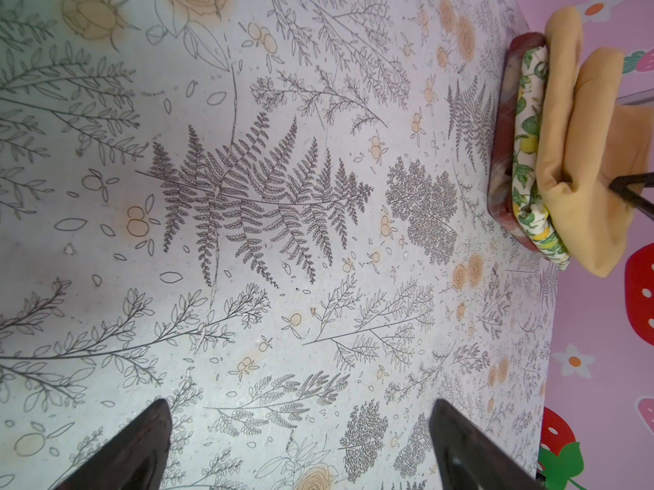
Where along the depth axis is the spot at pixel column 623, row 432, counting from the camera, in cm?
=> 54.5 cm
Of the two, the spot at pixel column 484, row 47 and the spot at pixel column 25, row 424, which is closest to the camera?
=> The spot at pixel column 25, row 424
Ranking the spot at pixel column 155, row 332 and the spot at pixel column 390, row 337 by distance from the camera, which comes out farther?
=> The spot at pixel column 390, row 337
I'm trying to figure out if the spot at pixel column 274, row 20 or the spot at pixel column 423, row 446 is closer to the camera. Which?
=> The spot at pixel column 274, row 20
